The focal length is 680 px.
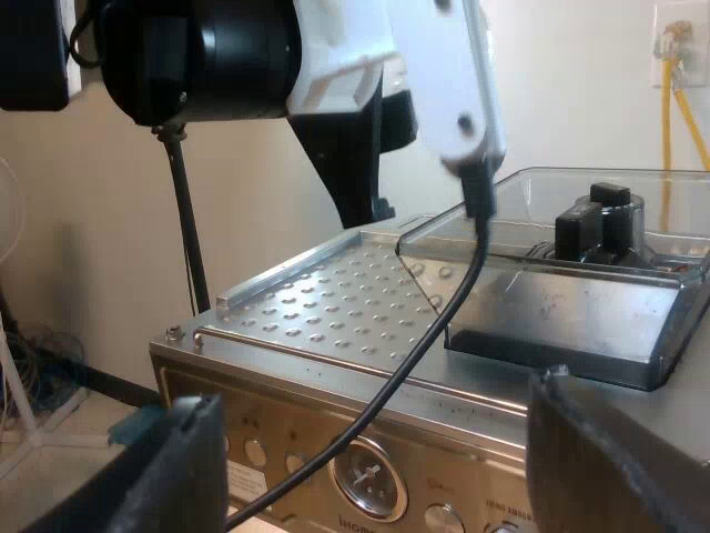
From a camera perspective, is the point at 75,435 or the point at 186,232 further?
the point at 75,435

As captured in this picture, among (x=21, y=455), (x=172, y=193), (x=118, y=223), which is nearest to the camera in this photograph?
(x=172, y=193)

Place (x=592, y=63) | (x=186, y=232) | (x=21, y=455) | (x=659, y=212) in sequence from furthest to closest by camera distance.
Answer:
(x=21, y=455) → (x=186, y=232) → (x=592, y=63) → (x=659, y=212)

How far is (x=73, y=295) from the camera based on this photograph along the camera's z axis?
2.405 meters

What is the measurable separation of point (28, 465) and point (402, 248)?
2.312 metres

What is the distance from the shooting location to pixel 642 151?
3.467 ft

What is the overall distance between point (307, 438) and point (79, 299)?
2282mm

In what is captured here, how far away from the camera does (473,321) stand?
0.328 metres

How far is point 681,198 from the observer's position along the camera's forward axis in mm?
388

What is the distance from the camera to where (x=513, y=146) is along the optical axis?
117.5cm

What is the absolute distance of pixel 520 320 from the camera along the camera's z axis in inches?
12.30

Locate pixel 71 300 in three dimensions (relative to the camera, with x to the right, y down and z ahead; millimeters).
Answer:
(-1043, 76, 2430)

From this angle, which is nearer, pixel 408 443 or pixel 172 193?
pixel 408 443

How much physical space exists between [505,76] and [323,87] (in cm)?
94.8

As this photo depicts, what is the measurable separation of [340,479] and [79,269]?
7.255 feet

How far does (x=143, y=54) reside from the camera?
0.235 m

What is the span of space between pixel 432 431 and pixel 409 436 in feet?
0.041

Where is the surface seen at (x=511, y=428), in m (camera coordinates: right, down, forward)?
(0.059, 0.060, 0.273)

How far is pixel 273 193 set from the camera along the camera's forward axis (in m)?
1.576

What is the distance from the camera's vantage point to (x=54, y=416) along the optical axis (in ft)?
8.140

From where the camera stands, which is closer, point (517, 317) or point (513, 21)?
point (517, 317)

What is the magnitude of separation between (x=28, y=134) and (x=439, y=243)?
2.214 metres

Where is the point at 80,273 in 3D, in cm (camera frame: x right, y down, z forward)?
(-96.7, -1.8, 232.2)
